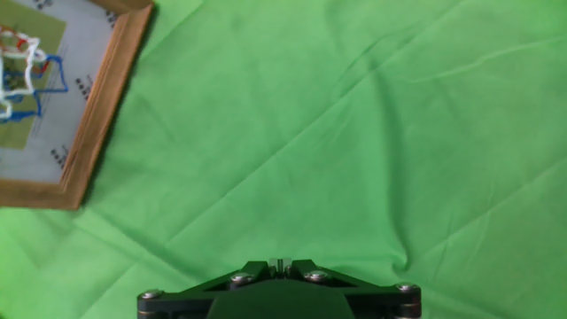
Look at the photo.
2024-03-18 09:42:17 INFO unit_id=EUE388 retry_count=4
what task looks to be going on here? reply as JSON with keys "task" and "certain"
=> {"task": "unclear, gripper is empty over a cloth-covered surface", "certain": false}
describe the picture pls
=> A dark gripper is over a wrinkled green cloth, with part of a wood-framed board with white, blue and red string-like pieces on it at the upper left.
Give me the depth of pixel (458, 250). Answer in a sentence.
=> The camera is 402 millimeters from pixel (458, 250).
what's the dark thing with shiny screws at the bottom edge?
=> the robot's gripper
i need the depth for the spot at pixel (75, 115)
Answer in a sentence.
=> The depth is 443 millimeters.
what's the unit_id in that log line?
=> The unit_id is EUE388.
quick q: pixel (472, 215) under 200 millimeters from the cam?
=> No.
Quick one: pixel (485, 236) or pixel (56, 247), which is farther out from the camera? Tell me briefly.
=> Pixel (56, 247).
